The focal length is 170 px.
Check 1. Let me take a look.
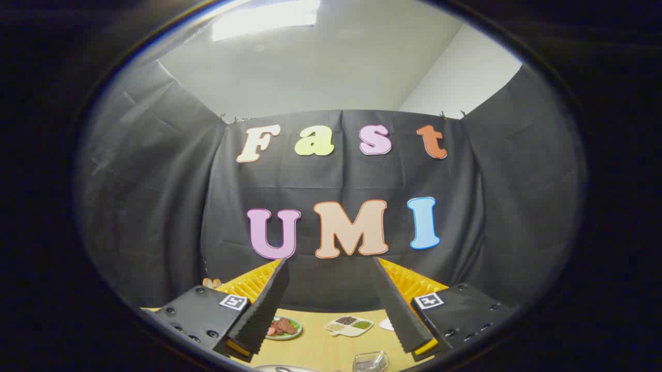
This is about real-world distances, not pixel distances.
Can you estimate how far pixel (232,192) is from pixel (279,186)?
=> Around 290 mm.
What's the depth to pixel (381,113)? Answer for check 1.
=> 913 mm from the camera.
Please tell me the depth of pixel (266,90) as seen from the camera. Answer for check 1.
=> Close to 1664 mm.
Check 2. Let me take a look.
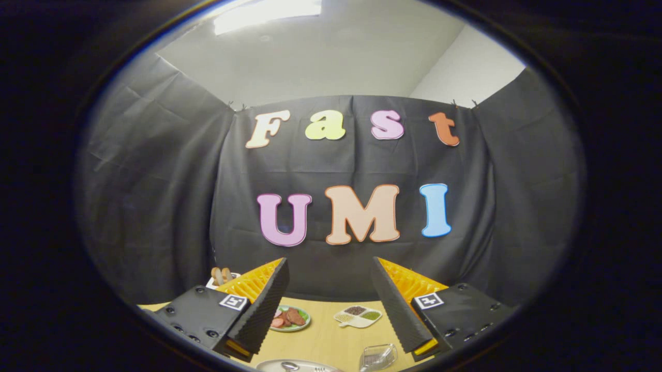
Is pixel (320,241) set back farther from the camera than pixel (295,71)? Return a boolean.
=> false
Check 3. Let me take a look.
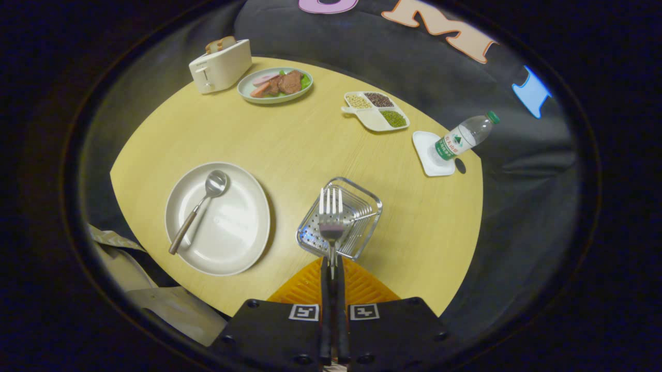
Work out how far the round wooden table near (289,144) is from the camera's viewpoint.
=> It's 320 mm away.
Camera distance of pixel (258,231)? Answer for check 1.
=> 748 mm from the camera.
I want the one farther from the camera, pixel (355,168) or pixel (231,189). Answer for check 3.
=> Pixel (355,168) is more distant.
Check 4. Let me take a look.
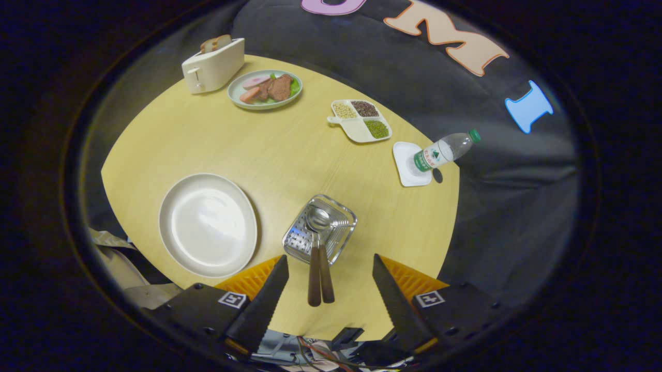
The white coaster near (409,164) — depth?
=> Approximately 409 mm.
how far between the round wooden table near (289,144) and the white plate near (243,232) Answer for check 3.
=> ~210 mm
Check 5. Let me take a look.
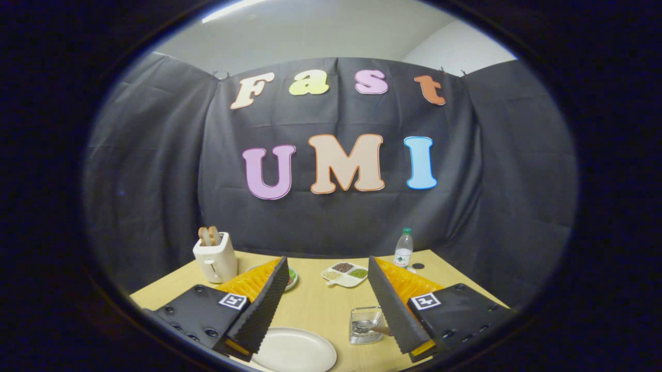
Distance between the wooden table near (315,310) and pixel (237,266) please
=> I get 435 mm.
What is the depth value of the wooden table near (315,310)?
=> I'd estimate 372 mm.
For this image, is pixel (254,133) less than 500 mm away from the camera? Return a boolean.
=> false
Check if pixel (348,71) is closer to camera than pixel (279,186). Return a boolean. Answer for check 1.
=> false
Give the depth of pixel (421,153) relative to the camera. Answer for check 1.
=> Its depth is about 801 mm.
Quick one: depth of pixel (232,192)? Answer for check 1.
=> 818 mm from the camera.
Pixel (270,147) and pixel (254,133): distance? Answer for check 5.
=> Roughly 137 mm.
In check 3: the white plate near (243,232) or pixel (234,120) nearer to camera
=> The closer one is the white plate near (243,232).
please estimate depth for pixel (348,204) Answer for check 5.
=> That's 747 mm.
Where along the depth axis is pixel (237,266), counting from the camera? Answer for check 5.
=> The camera is 595 mm from pixel (237,266).
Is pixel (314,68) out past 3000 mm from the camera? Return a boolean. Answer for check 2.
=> false
